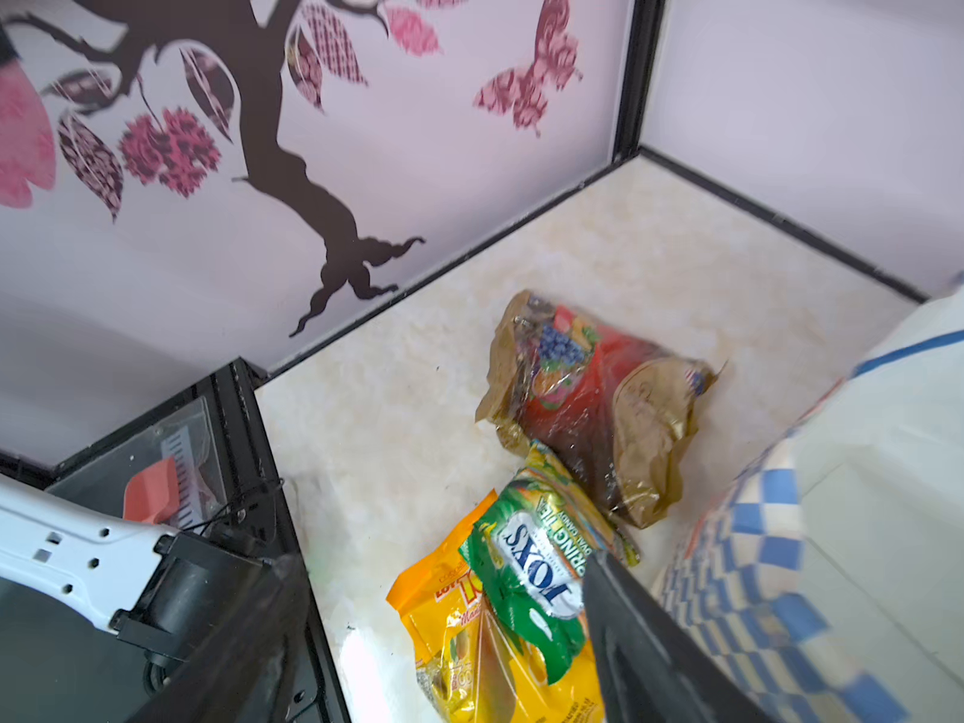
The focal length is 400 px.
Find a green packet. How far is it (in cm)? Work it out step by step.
Pixel: (538, 533)
Edges: (492, 607), (601, 514)
Span in the image = sqrt((601 - 492)^2 + (607 - 514)^2) = 143 px
Actual span: about 11.3 cm
Distance = focal length * actual span / span in the image = 400 * 11.3 / 143 = 31.6 cm
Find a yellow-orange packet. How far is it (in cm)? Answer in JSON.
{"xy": [481, 676], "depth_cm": 30.4}
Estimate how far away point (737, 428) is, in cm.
41.5
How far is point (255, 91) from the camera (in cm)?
41.8
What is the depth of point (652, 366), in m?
0.408
